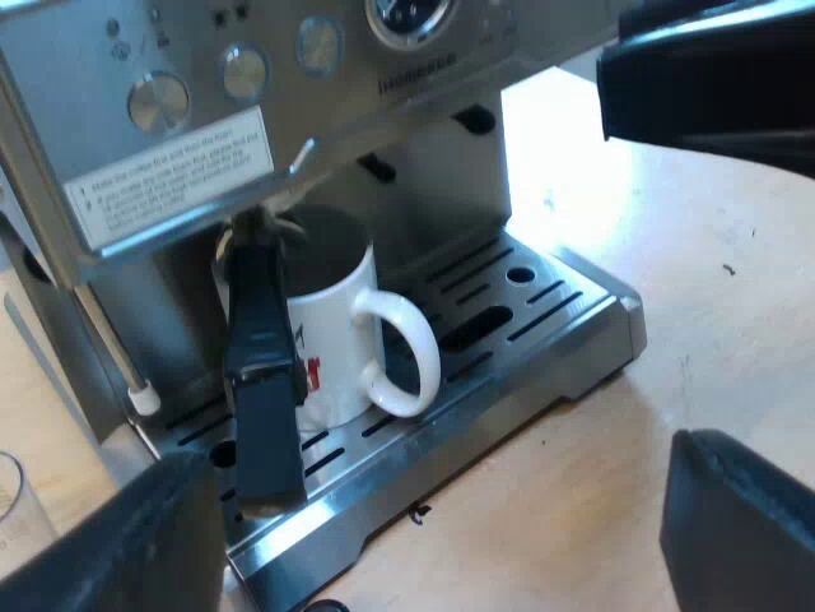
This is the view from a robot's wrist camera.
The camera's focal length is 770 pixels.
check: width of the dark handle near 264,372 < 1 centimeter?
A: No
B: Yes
A

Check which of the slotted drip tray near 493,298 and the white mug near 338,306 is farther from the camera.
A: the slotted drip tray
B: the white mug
A

